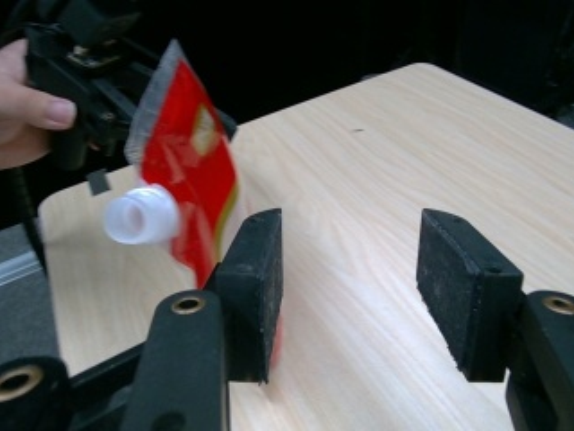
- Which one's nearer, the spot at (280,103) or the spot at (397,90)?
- The spot at (397,90)
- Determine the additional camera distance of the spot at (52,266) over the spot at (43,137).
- ~8.8cm
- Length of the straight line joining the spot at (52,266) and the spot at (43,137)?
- ~14.7cm
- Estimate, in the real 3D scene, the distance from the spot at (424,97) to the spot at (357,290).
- ~34.6cm
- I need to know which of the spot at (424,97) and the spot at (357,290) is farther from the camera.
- The spot at (424,97)
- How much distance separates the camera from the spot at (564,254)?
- ~33.0cm
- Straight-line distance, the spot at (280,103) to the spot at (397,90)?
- ~90.9cm
